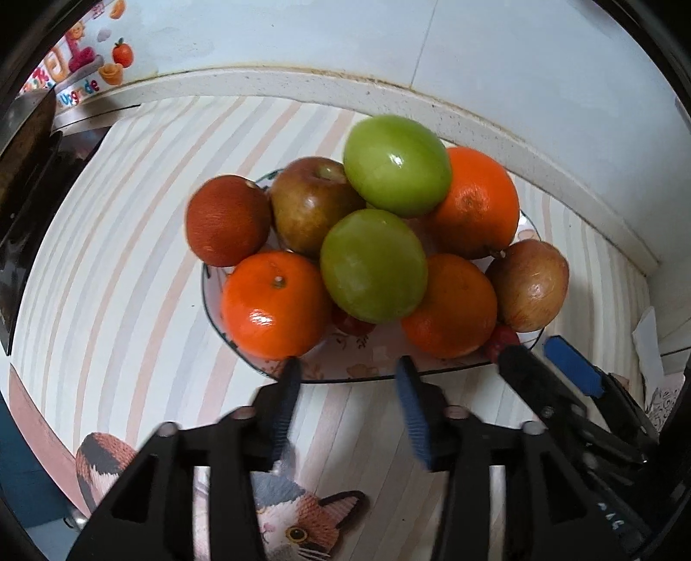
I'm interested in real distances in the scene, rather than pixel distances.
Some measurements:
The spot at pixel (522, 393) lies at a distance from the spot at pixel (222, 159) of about 0.298 metres.
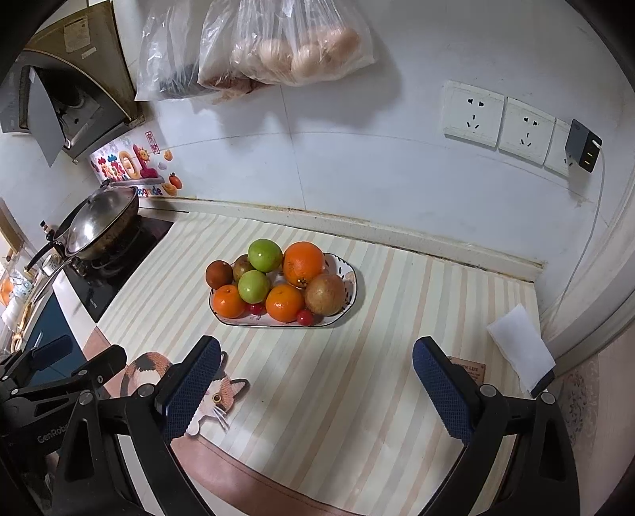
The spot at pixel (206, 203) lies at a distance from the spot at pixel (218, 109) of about 0.308 metres.
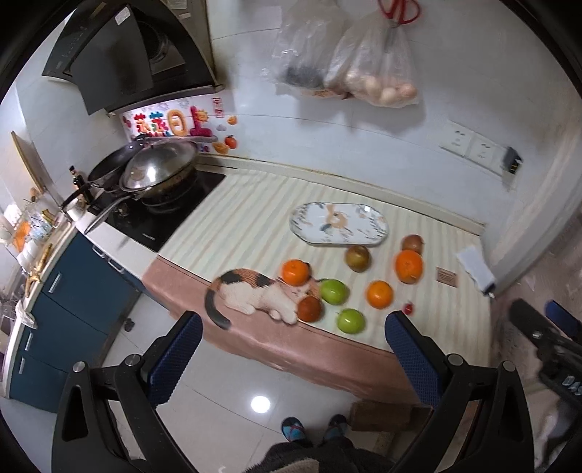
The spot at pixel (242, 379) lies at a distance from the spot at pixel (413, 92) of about 1.369 metres.
